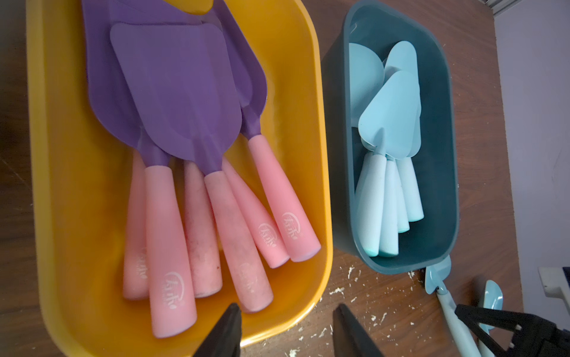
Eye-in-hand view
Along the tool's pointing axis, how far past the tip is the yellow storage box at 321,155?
It's 3.6 inches.

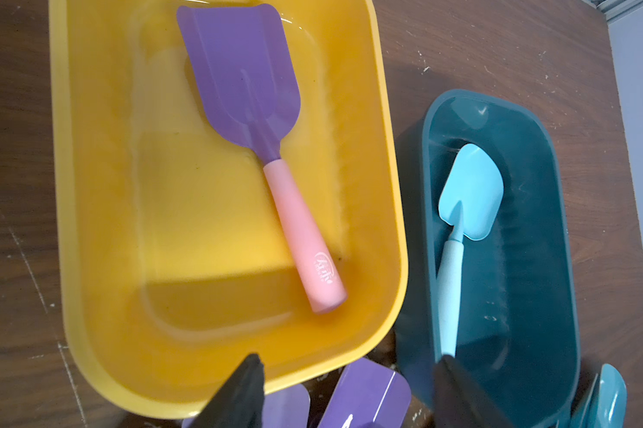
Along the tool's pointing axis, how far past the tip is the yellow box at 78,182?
It's 1.8 inches.

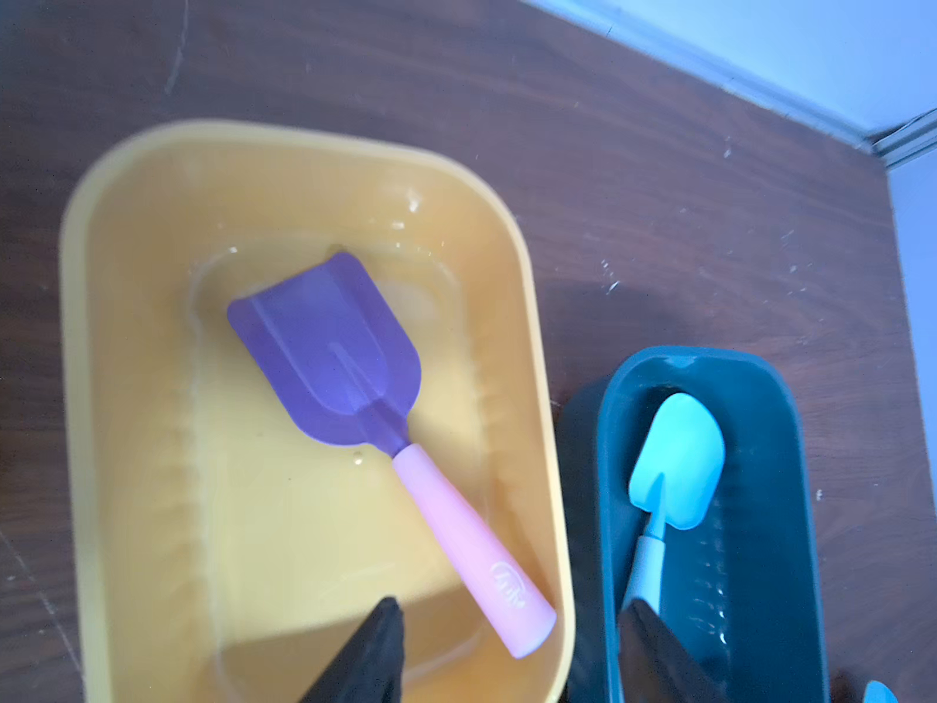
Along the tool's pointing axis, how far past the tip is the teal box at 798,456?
It's 5.7 inches.

